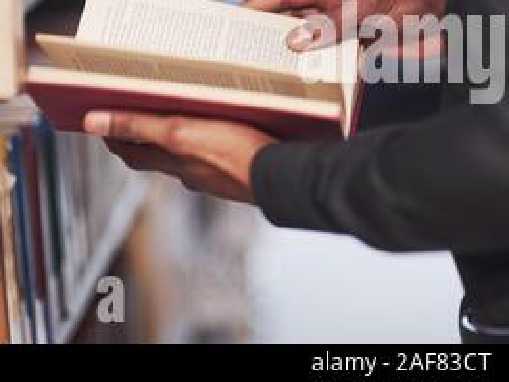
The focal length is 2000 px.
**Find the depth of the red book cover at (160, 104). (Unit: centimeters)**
The depth is 130.0cm.

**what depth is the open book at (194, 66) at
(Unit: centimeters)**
About 131.4cm from the camera.

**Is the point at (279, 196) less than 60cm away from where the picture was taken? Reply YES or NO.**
NO

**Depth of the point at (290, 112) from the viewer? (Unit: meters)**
1.274m from the camera.

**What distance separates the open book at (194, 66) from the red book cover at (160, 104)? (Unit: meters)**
Approximately 0.035m.

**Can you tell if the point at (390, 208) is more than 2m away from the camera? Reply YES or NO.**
NO

